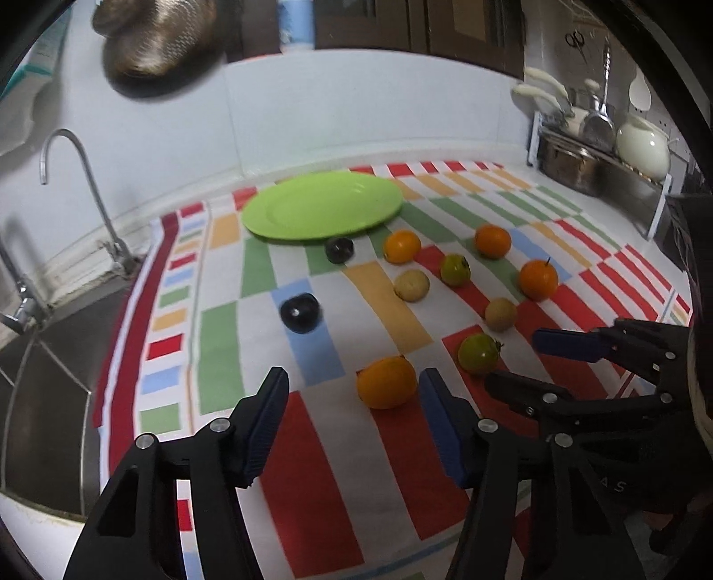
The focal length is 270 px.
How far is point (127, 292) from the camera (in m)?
0.274
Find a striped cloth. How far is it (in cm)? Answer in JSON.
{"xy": [352, 496], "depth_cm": 12.1}
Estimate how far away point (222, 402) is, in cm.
16.4
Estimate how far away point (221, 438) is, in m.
0.067
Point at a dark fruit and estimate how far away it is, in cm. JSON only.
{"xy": [301, 312], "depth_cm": 19.5}
